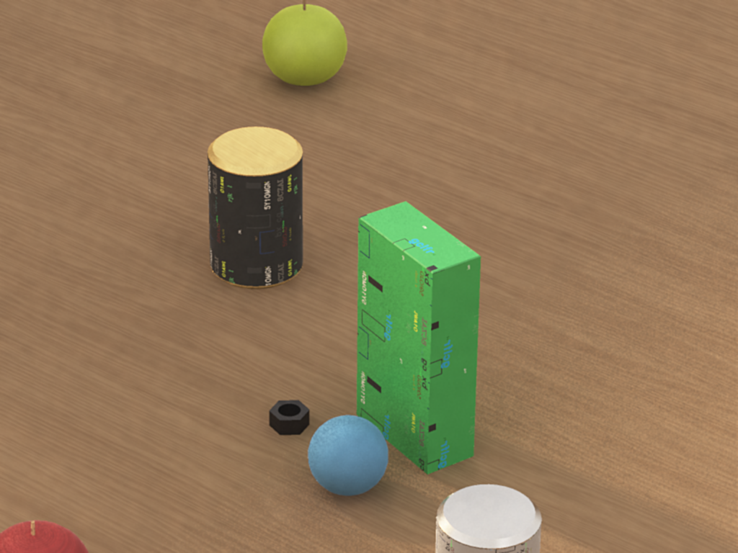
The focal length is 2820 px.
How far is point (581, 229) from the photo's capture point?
2314 millimetres

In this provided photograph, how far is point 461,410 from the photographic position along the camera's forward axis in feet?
6.588

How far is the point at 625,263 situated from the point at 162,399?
412 mm

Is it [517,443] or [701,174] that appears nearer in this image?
[517,443]

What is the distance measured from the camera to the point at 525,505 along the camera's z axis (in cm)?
178.3

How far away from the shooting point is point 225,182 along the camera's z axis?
218.2 cm

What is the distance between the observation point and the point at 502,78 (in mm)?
2538

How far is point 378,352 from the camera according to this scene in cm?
202.6

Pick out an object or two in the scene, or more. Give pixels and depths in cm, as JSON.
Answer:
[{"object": "nut", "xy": [289, 417], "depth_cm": 205.5}, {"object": "can", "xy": [255, 207], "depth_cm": 218.6}]

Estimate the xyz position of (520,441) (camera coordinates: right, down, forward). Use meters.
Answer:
(0.110, 0.120, 2.055)

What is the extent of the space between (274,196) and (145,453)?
25.5 cm

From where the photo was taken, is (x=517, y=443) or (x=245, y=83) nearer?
(x=517, y=443)

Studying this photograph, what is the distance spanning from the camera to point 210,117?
247.0 cm

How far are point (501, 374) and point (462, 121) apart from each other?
39.8 cm

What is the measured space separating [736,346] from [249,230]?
15.26 inches

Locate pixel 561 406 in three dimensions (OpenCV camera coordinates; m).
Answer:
(0.143, 0.097, 2.095)

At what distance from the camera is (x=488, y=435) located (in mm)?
2061

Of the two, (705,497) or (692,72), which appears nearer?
(705,497)
